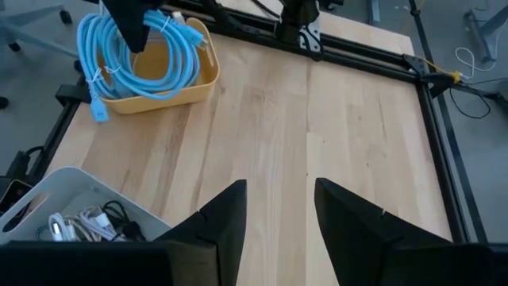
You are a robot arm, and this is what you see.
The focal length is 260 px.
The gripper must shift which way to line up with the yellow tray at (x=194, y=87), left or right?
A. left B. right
A

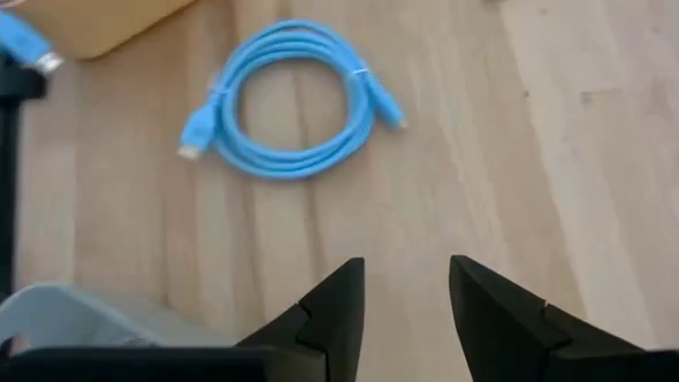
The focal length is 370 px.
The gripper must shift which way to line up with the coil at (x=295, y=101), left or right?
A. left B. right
A

